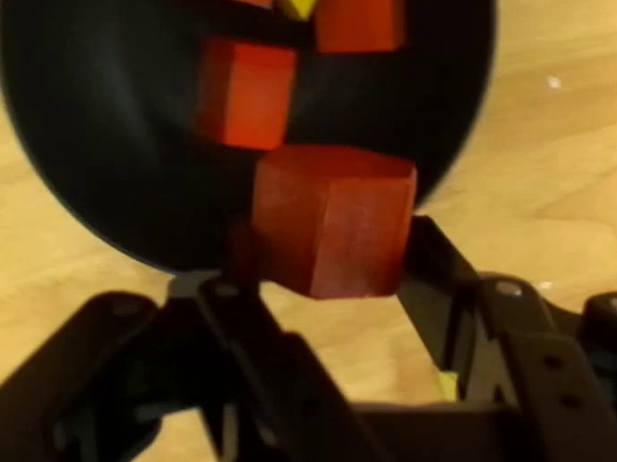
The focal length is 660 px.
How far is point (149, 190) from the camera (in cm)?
27.8
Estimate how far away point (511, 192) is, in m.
0.324
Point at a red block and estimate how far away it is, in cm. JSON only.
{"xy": [332, 211], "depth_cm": 14.2}
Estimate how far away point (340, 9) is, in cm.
26.0
